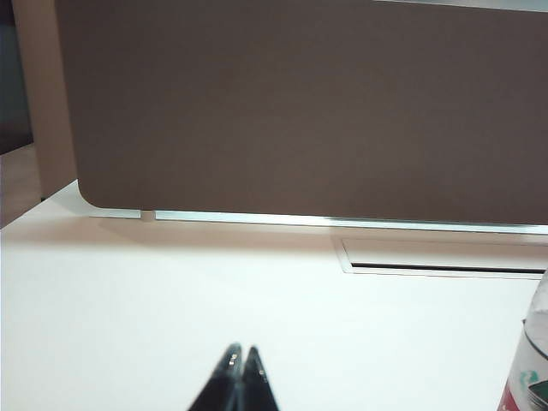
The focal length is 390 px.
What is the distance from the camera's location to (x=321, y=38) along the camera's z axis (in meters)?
0.523

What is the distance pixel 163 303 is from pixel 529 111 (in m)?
0.569

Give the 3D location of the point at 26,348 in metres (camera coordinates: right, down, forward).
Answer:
(-0.233, 0.131, 0.357)

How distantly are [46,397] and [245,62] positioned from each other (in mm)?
438

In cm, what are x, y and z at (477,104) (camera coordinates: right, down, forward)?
(28.3, -14.8, 56.5)

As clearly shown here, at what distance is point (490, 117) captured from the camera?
22.58 inches

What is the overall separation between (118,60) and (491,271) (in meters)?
0.592

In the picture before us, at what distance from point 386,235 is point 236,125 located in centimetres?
29.8

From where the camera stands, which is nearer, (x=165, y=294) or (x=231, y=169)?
(x=165, y=294)

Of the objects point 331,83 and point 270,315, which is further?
point 331,83

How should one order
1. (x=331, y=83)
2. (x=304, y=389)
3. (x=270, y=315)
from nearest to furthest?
(x=304, y=389)
(x=270, y=315)
(x=331, y=83)

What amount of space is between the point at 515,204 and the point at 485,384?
391 mm

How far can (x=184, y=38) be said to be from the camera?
521 mm

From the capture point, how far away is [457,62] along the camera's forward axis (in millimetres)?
539

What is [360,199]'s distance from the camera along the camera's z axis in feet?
2.069

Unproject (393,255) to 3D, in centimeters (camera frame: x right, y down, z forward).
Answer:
(16.4, 7.2, 57.0)

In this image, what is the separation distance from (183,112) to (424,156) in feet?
1.206

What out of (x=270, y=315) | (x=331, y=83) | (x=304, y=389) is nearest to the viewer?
(x=304, y=389)

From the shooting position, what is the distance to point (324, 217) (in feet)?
2.175

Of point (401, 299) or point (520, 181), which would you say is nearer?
point (401, 299)

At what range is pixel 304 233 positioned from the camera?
2.071 feet

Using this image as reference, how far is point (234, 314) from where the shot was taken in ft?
1.379

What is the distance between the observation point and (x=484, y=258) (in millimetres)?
578
